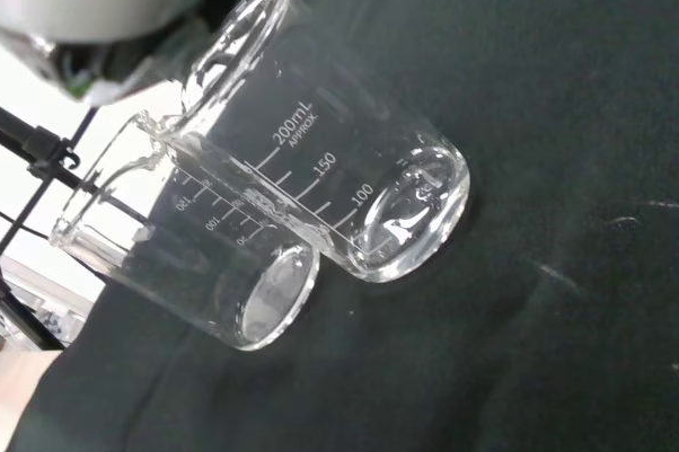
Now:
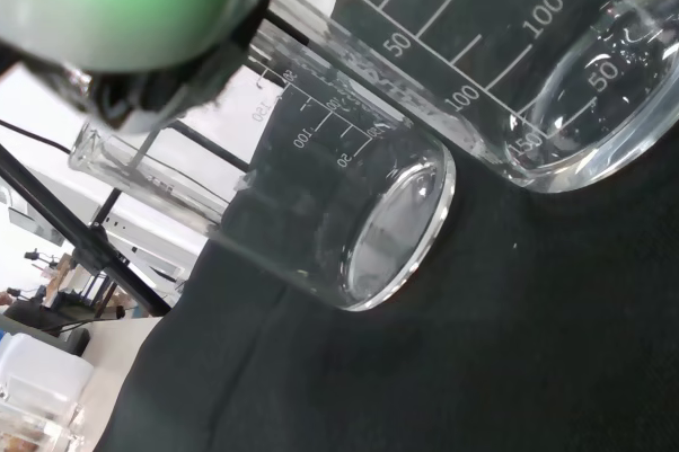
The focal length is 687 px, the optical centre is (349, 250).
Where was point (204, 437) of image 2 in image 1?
[118, 449]
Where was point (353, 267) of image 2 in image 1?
[245, 319]
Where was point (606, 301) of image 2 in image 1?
[394, 348]
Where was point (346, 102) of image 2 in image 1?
[246, 202]
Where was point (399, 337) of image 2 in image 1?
[278, 369]
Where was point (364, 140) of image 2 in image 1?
[257, 228]
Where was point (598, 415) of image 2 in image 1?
[384, 411]
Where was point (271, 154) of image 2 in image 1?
[189, 236]
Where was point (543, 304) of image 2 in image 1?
[364, 349]
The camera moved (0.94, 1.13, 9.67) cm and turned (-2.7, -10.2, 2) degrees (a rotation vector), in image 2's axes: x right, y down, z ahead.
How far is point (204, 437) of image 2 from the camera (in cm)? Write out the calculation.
Match in image 1: (118, 449)
Lens distortion: small
With the camera's turn undone = (118, 449) rotated by (2.7, 10.2, -2) degrees = (256, 412)
Parallax in x = 256 - 204 = 52 px
Pixels from centre = 256 - 349 = -93 px
Depth = (focal length * move right - pixels from centre * move ahead) / parallax = (687 * 0.94 - (-93) * 9.67) / 52 = (645.78 - (-899.31)) / 52 = 1545.09 / 52 = 29.7 cm
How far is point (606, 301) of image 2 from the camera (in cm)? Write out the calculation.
Match in image 1: (394, 348)
Lens distortion: small
With the camera's turn undone = (394, 348) rotated by (2.7, 10.2, -2) degrees = (522, 314)
Parallax in x = 522 - 606 = -84 px
Pixels from centre = 522 - 349 = 173 px
Depth = (focal length * move right - pixels from centre * move ahead) / parallax = (687 * 0.94 - 173 * 9.67) / (-84) = (645.78 - 1672.91) / (-84) = -1027.13 / (-84) = 12.2 cm
